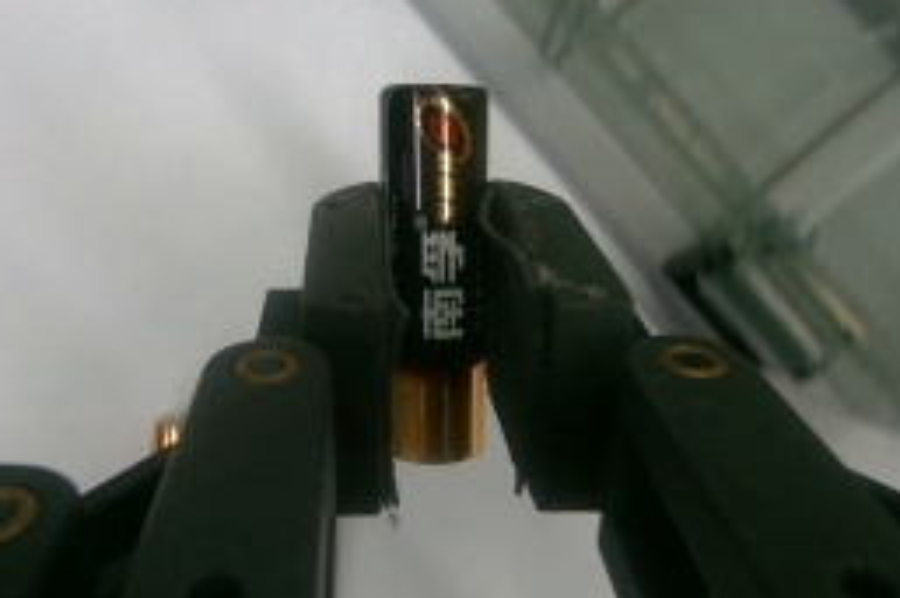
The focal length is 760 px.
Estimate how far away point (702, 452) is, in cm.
6.2
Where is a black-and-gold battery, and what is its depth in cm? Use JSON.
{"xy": [432, 134], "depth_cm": 9.5}
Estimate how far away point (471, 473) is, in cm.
15.5
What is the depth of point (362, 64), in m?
0.156
